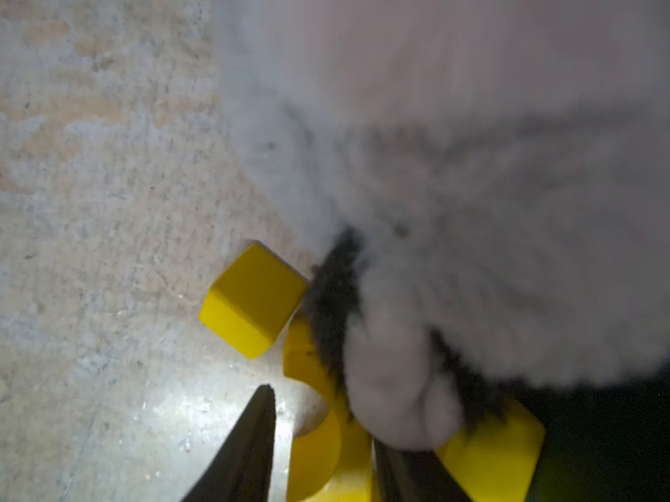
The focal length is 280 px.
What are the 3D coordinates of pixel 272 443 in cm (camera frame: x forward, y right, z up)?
(9.4, -2.1, -6.0)

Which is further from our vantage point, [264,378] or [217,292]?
[264,378]

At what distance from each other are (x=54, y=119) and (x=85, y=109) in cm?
1.3

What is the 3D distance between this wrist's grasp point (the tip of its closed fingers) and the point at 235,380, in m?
0.043

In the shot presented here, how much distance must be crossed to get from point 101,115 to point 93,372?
98mm

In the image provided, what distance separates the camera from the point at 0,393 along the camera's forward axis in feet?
0.363

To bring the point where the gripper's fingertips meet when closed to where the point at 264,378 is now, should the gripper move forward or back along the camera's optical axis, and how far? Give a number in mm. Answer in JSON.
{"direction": "forward", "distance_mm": 22}

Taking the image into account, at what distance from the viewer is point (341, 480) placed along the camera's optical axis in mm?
92

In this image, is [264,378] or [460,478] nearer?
[460,478]

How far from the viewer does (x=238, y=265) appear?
10.2 cm

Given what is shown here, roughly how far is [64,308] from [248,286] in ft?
0.267

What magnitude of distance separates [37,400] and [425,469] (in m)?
0.153

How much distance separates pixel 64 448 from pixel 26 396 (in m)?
0.026

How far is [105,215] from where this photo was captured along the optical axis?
10.8cm

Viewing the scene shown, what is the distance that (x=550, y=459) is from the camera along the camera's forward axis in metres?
0.092

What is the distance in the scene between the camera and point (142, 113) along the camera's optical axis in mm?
106

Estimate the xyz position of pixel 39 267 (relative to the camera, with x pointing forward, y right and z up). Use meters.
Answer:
(0.108, -0.120, -0.006)

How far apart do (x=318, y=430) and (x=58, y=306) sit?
0.117 m

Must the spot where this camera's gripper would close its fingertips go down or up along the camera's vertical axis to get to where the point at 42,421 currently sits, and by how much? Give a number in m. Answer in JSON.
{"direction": "down", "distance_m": 0.018}

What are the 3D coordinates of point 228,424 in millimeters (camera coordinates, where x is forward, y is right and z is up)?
(118, -46, -69)

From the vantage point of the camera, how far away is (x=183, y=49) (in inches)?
4.13

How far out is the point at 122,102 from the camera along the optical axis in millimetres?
105

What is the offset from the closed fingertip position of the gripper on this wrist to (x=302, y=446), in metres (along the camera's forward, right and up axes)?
(0.017, -0.009, -0.024)

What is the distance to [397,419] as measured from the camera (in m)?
0.060
